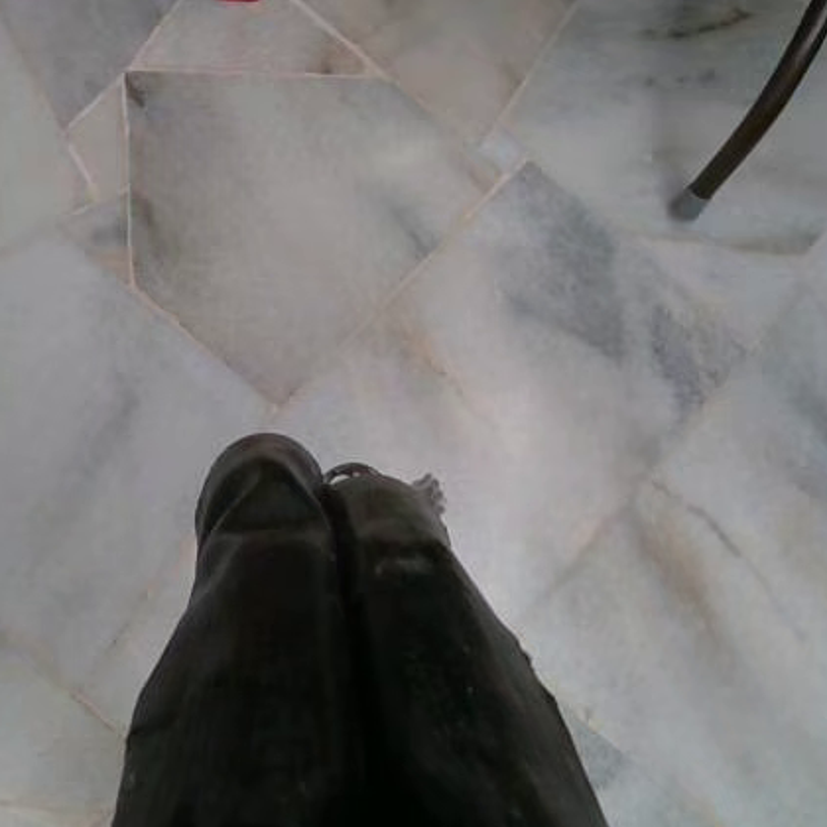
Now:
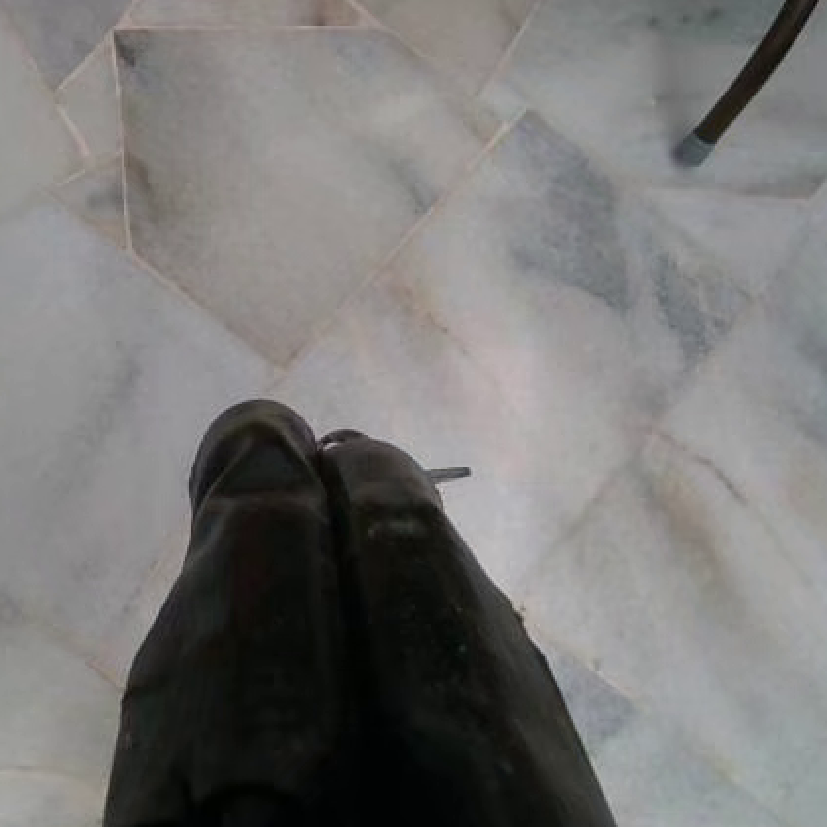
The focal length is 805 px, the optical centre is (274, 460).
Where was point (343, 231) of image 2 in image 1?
[344, 272]
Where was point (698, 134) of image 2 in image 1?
[693, 190]
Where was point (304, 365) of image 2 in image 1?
[301, 403]
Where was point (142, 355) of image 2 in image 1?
[140, 388]
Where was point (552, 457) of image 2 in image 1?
[546, 503]
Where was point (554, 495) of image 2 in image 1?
[547, 540]
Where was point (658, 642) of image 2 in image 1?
[650, 693]
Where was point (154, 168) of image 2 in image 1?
[159, 205]
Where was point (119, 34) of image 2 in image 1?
[130, 76]
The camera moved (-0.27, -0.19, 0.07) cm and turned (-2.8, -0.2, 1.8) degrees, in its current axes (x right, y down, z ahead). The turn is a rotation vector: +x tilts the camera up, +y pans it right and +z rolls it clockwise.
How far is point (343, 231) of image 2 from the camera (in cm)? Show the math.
Same point in image 1: (344, 272)
Lens distortion: small
Corrected for the turn = (344, 272) rotated by (2.8, 0.2, -1.8) degrees = (341, 228)
Parallax in y = 228 - 231 = -3 px, too small to triangulate
Estimated depth ~ 69.5 cm
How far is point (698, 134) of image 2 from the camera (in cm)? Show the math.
Same point in image 1: (693, 190)
Lens distortion: small
Corrected for the turn = (693, 190) rotated by (2.8, 0.2, -1.8) degrees = (695, 131)
Parallax in x = 695 - 698 = -3 px, too small to triangulate
Estimated depth ~ 69.4 cm
